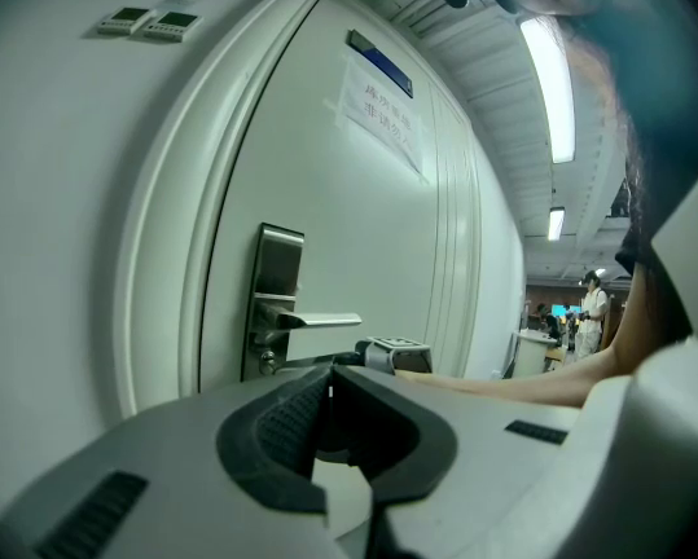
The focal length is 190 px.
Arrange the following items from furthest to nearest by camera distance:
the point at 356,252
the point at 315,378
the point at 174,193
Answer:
the point at 356,252 → the point at 174,193 → the point at 315,378

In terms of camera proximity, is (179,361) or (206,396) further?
(179,361)

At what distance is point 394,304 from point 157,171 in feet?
1.563

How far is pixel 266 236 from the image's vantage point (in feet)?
0.809

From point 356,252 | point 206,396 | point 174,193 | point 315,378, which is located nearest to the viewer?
point 206,396

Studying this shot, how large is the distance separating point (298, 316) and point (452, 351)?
0.704 meters

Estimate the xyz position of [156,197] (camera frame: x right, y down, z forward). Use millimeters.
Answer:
(-214, -92, 148)

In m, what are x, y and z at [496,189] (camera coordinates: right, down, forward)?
(1.131, -0.666, 1.231)

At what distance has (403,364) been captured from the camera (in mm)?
209

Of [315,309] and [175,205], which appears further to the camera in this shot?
[315,309]

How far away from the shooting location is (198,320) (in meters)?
0.203

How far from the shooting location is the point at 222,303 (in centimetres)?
22.0

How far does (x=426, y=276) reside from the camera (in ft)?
1.755

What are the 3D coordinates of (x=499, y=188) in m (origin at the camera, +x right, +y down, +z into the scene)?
(1.255, -0.736, 1.331)

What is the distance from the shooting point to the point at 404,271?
18.31 inches

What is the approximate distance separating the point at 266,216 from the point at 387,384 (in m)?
0.255

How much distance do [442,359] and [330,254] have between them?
23.00 inches

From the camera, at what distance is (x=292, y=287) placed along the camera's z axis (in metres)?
0.274

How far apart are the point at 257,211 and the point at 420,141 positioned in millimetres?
547

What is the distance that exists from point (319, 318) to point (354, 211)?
0.214 metres

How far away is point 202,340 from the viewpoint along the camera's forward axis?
205mm

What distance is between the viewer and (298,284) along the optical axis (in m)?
0.291

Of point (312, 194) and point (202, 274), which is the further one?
point (312, 194)
